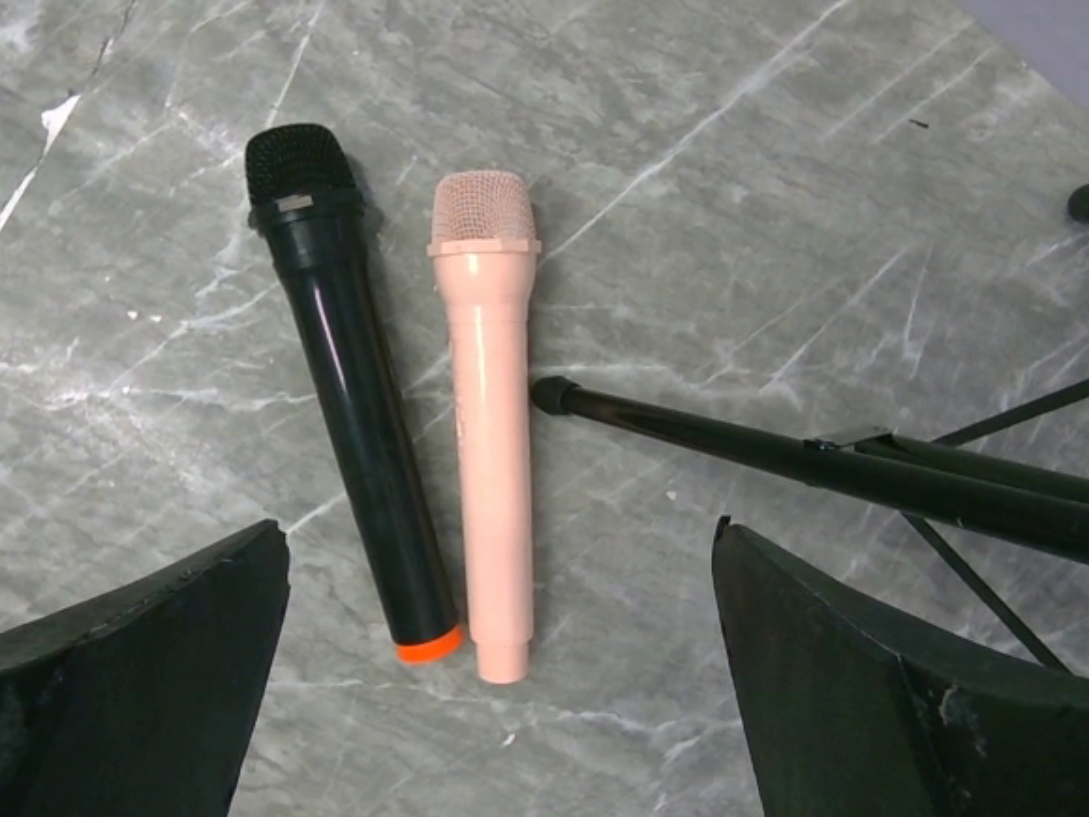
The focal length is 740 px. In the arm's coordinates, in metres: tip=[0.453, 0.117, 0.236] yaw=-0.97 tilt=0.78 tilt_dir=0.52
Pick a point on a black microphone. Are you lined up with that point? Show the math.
Black microphone: pixel (350, 395)
Spot straight below the gripper: (486, 447)
Error right in the picture ≈ -0.059 m
Error up in the picture ≈ 0.024 m
Picture right, in the arm's axes = (cos(yaw), sin(yaw)) = (cos(-0.97), sin(-0.97)) = (0.565, -0.825)
Picture up, in the arm's axes = (-sin(yaw), cos(yaw)) = (0.825, 0.565)
Move = error right · picture right + error up · picture up = -0.059 · (0.565, -0.825) + 0.024 · (0.825, 0.565) = (-0.014, 0.062) m
Target = tip + move = (0.453, 0.117) + (-0.014, 0.062) = (0.439, 0.179) m
Length of the move = √((-0.014)² + 0.062²) = 0.064 m
Lined up (within 0.02 m)? 0.064 ≥ 0.02, so no
